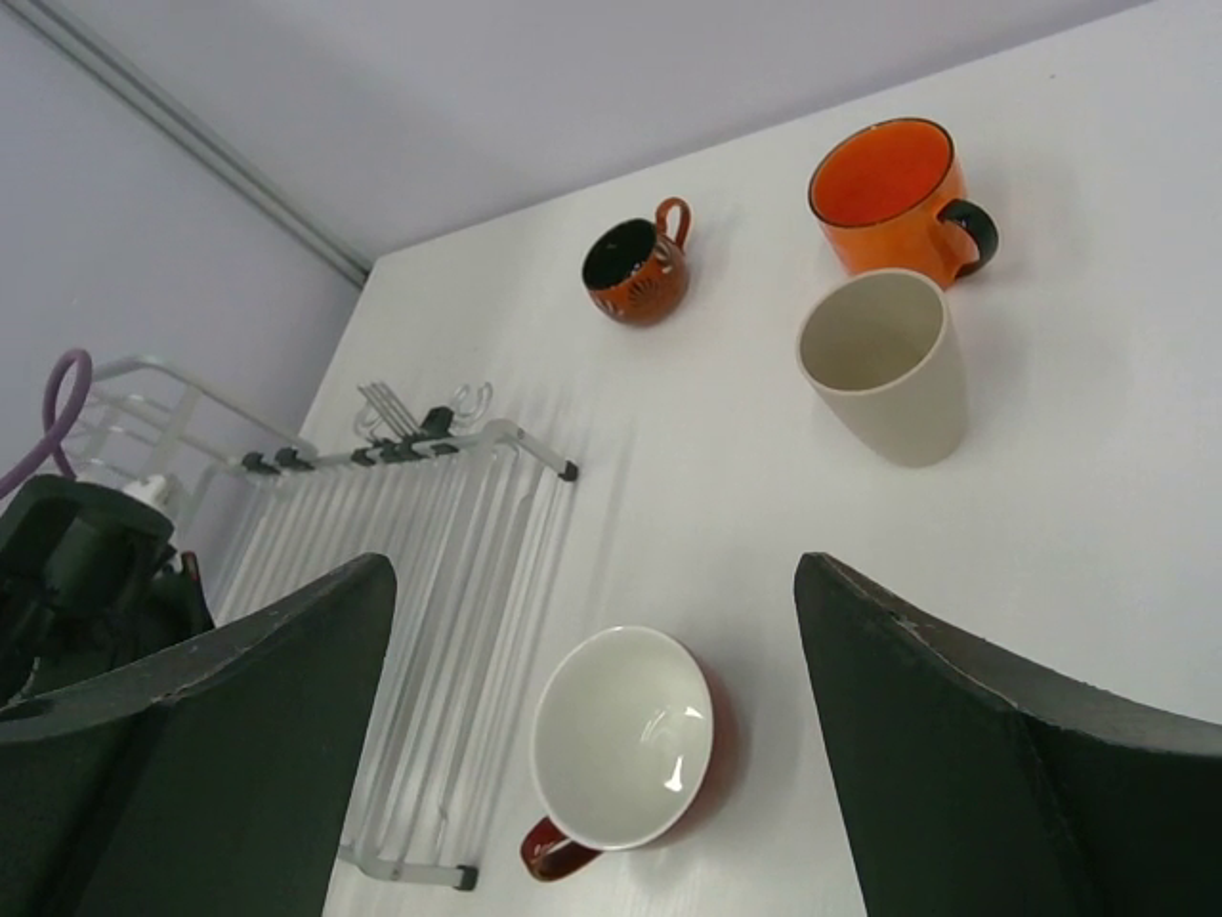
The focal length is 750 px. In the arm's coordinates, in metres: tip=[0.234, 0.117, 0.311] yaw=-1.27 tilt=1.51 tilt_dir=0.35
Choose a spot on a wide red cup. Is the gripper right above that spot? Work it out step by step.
Wide red cup: at (634, 749)
Where the gripper would land: (936, 814)
Error right in the picture ≈ -0.159 m
Error up in the picture ≈ 0.050 m
Picture right, in the arm's axes = (cos(yaw), sin(yaw)) = (cos(-1.27), sin(-1.27)) = (0.296, -0.955)
Picture up, in the arm's axes = (-sin(yaw), cos(yaw)) = (0.955, 0.296)
Move = error right × picture right + error up × picture up = -0.159 × (0.296, -0.955) + 0.050 × (0.955, 0.296) = (0.001, 0.167) m
New position = tip + move = (0.234, 0.117) + (0.001, 0.167) = (0.235, 0.284) m
Distance to move = √(0.001² + 0.167²) = 0.167 m
Lined up (within 0.02 m)? 0.167 ≥ 0.02, so no
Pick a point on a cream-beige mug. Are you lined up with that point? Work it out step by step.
Cream-beige mug: at (881, 358)
Where the gripper would land: (936, 814)
Error right in the picture ≈ 0.037 m, after correcting for the viewing angle (in raw pixels, the point is left of the landing spot)
Error up in the picture ≈ 0.235 m
Picture right, in the arm's axes = (cos(yaw), sin(yaw)) = (cos(-1.27), sin(-1.27)) = (0.296, -0.955)
Picture up, in the arm's axes = (-sin(yaw), cos(yaw)) = (0.955, 0.296)
Move = error right × picture right + error up × picture up = 0.037 × (0.296, -0.955) + 0.235 × (0.955, 0.296) = (0.235, 0.034) m
New position = tip + move = (0.234, 0.117) + (0.235, 0.034) = (0.469, 0.151) m
Distance to move = √(0.235² + 0.034²) = 0.237 m
Lined up (within 0.02 m)? 0.237 ≥ 0.02, so no
